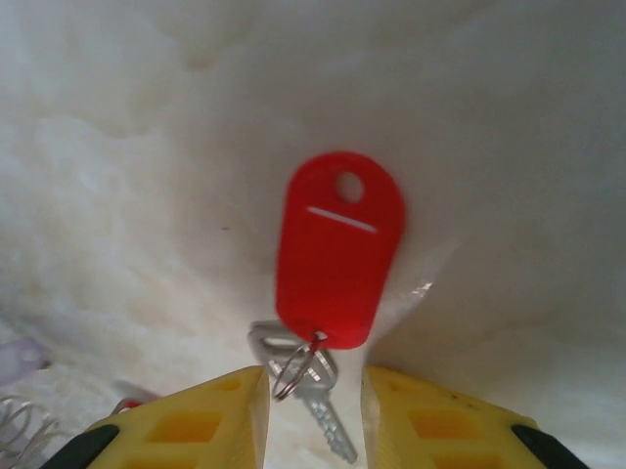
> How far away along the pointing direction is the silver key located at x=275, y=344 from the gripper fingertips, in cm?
1.4 cm
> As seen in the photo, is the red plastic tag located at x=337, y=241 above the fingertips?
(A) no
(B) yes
B
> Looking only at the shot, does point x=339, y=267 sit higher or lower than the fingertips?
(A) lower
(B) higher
B
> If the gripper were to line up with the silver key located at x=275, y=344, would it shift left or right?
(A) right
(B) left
B
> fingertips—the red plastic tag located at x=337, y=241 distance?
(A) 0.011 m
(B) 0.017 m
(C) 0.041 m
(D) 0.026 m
C
